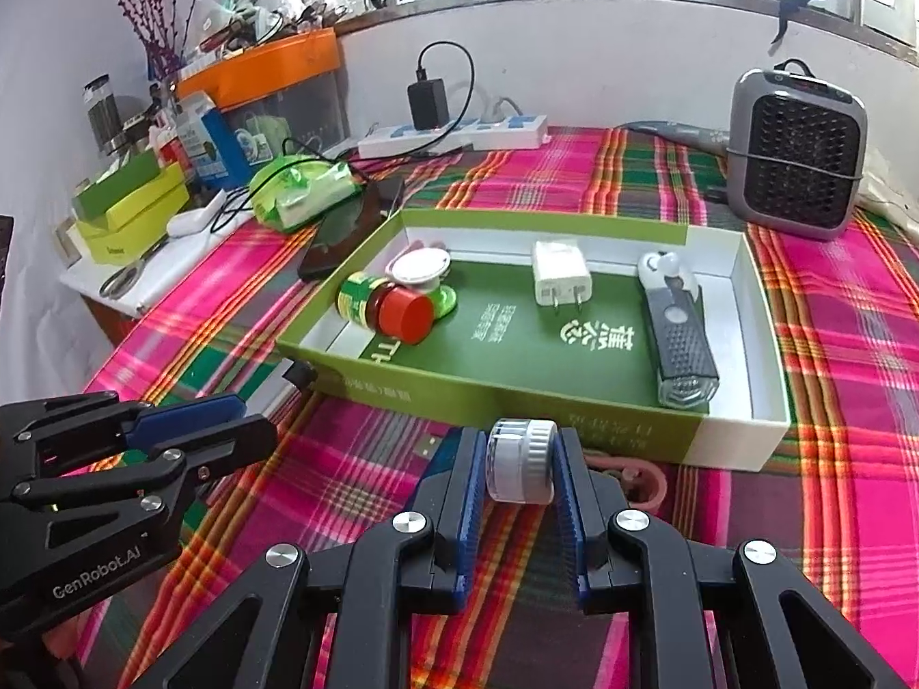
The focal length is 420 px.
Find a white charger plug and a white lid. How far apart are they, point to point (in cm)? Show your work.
White charger plug: at (560, 273), depth ~ 23.4 cm
White lid: at (420, 266), depth ~ 23.1 cm
Offset across the image ~ 7.9 cm
Depth offset = 23.4 - 23.1 = 0.3 cm
Distance = sqrt(offset across the image**2 + depth offset**2) = sqrt(7.9**2 + 0.3**2) = 7.9 cm
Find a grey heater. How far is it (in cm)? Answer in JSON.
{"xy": [796, 149], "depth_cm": 24.2}
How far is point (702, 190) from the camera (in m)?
0.359
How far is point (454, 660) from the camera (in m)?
0.114
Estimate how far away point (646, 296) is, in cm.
21.3
